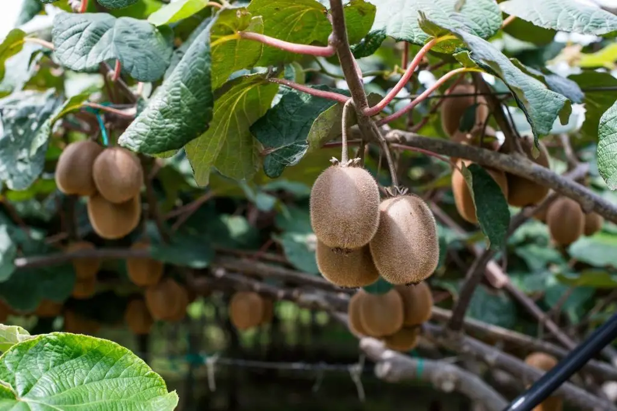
(1) Depth to the hanging kiwi fruit at pixel x=347, y=266, please. Answer in millimeters. A rough figure will do.
Solution: 731 millimeters
(2) Estimate, in the real 3D scene, the distance from the green leaf at pixel x=177, y=104 to the hanging kiwi fruit at pixel x=347, y=266. Answer in millimeters. A rough figure will do.
Solution: 186 millimeters
(3) distance from camera to the brown fuzzy kiwi at pixel x=405, y=241, in millimeters? A rough figure will do.
Solution: 706 millimeters
